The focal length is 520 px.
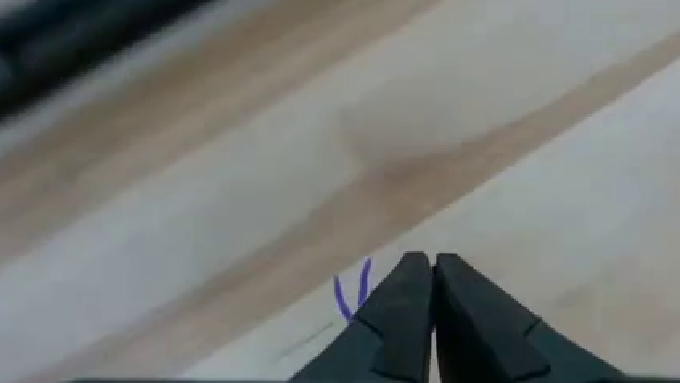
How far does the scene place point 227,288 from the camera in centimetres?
15.8

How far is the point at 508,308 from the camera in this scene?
0.251 ft

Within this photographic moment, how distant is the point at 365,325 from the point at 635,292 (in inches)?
4.73

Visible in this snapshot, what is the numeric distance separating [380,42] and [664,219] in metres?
0.105

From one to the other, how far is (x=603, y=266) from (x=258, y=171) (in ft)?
0.362

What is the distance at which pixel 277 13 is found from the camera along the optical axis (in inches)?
6.45

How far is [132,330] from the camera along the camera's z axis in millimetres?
158

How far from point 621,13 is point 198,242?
0.151 metres

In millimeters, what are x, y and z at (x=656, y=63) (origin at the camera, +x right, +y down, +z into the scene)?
(102, -41, 158)

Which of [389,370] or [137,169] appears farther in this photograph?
[137,169]

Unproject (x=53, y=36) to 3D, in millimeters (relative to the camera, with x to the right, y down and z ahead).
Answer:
(-82, -45, 156)

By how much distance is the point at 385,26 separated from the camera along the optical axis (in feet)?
0.533

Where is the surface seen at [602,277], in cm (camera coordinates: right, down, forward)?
(8.1, 2.7, 15.4)

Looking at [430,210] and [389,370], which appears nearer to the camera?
[389,370]

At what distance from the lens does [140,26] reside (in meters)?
0.162

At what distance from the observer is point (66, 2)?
15.5 centimetres

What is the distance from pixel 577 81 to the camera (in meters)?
0.159

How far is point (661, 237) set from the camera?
6.07 inches

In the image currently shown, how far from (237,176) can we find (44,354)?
0.248 feet
